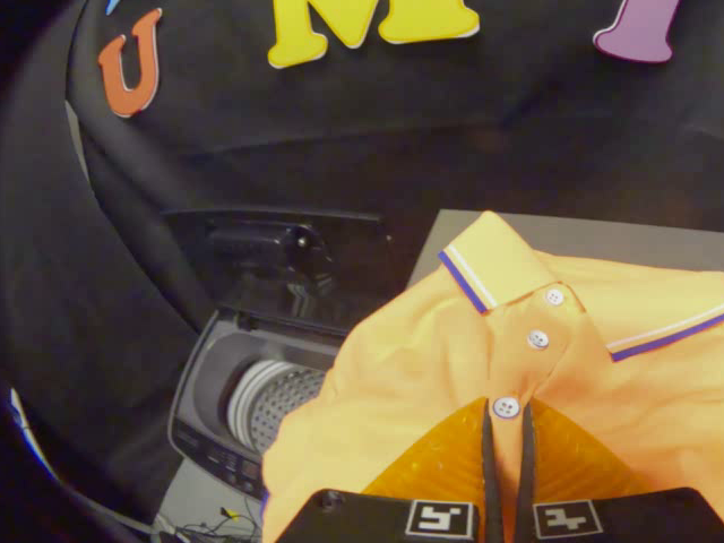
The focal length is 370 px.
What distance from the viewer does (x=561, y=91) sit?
43.7 centimetres

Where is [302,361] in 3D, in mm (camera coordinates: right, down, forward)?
(-95, 145, 514)

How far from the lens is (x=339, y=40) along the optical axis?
0.48 meters

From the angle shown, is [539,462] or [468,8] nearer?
[539,462]

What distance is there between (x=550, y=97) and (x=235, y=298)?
23.53 inches

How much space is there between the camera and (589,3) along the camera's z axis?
30.4 centimetres

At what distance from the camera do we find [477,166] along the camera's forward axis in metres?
0.60

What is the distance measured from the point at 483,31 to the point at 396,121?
22.8 cm

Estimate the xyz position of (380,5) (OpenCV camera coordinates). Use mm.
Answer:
(-31, -446, 409)

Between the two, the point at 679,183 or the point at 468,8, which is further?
the point at 679,183

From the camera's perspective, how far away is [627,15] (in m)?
0.29

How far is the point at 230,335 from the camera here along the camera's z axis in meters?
0.56

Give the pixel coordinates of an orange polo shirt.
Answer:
(684, 401)

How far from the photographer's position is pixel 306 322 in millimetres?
508

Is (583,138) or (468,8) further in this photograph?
(583,138)

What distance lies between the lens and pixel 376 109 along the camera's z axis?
56.8 cm

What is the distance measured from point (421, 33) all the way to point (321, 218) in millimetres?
364

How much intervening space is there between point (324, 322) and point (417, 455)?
1.313 ft
